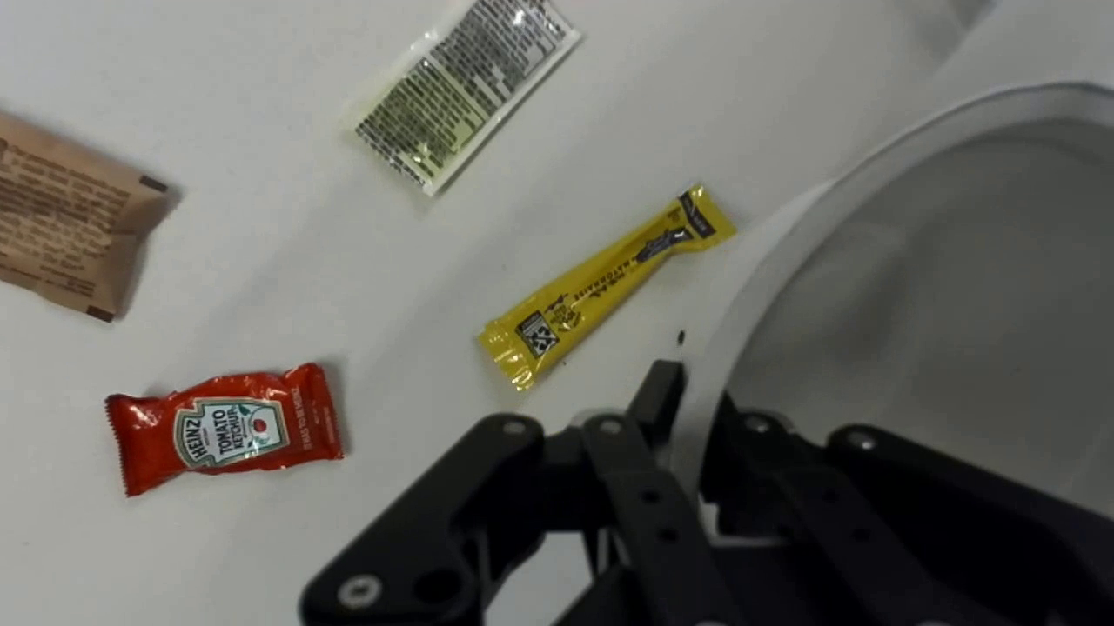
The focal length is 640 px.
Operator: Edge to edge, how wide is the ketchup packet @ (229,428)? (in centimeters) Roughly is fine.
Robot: 3 cm.
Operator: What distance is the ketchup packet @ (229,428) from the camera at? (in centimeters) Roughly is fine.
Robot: 22 cm.
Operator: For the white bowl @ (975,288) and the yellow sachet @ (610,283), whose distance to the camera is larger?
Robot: The yellow sachet.
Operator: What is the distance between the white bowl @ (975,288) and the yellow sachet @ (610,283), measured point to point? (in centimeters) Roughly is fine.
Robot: 12 cm.
